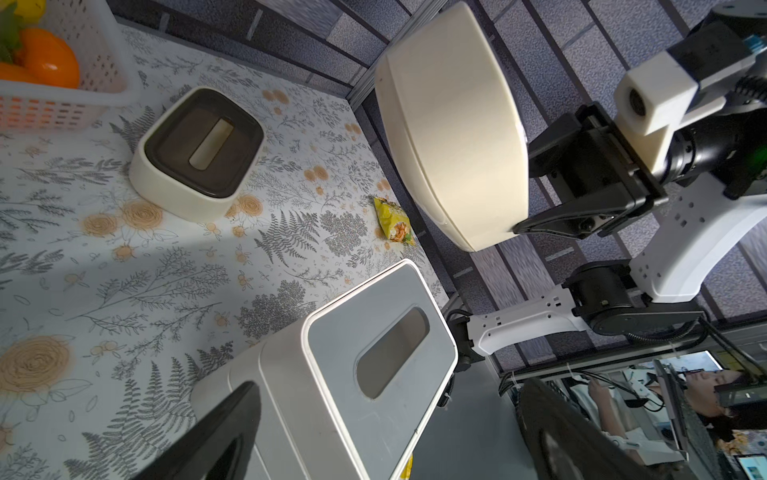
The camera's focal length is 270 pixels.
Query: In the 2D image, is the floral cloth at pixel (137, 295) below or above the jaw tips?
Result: above
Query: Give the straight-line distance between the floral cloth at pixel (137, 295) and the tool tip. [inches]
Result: 14.2
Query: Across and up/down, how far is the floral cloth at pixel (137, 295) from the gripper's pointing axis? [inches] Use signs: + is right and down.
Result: (-11.4, 4.2)
